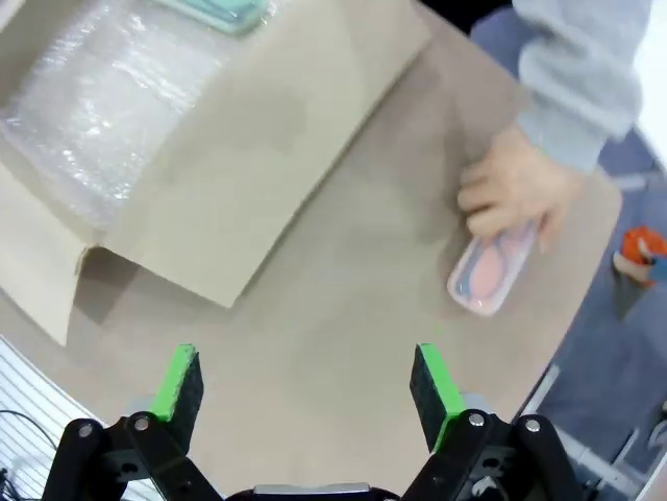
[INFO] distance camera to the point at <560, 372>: 1378 millimeters
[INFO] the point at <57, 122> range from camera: 307 millimeters
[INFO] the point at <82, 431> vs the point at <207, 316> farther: The point at <207, 316>
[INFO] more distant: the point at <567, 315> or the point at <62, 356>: The point at <567, 315>
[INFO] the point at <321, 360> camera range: 364 millimeters
